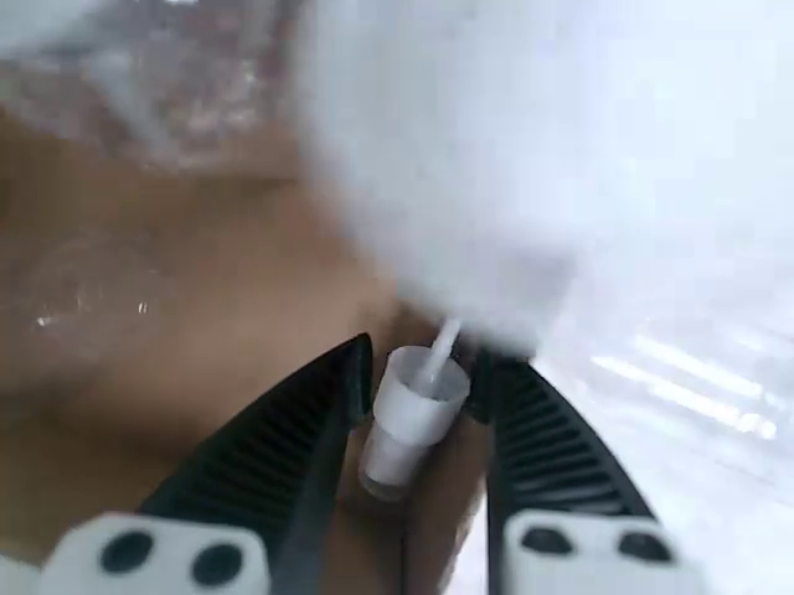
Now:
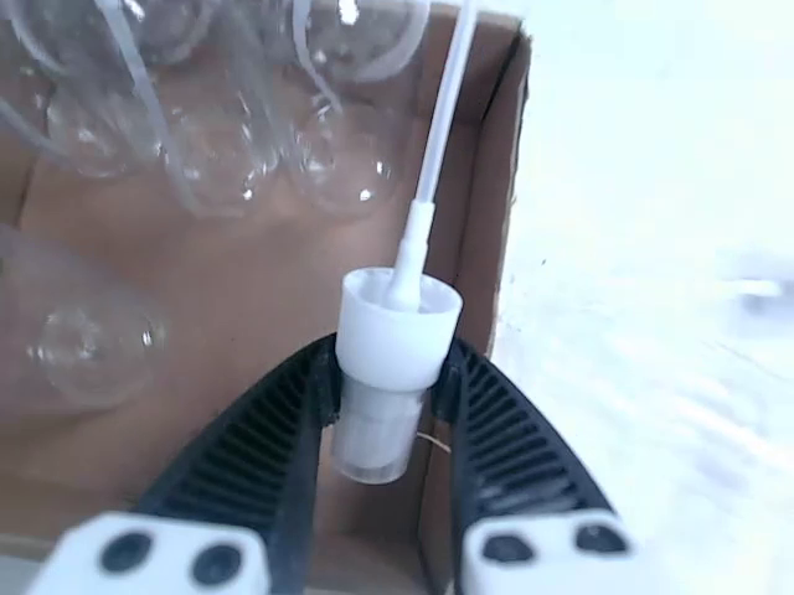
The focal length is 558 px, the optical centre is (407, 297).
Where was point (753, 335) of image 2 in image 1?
out of view
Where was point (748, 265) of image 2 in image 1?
out of view
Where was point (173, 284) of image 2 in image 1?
[199, 271]
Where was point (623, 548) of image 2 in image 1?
on the gripper
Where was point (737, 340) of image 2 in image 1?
out of view
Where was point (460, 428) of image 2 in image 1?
on the gripper
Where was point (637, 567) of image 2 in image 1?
on the gripper
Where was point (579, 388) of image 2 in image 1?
[673, 373]
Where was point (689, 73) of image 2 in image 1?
out of view
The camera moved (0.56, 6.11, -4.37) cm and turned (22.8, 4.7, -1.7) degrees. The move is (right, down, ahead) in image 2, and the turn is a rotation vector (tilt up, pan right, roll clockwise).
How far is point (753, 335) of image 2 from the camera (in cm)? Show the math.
Match in image 1: out of view, so can't triangulate
Depth ≈ 21.2 cm
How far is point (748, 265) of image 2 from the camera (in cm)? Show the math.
Match in image 1: out of view, so can't triangulate
Depth ≈ 21.8 cm
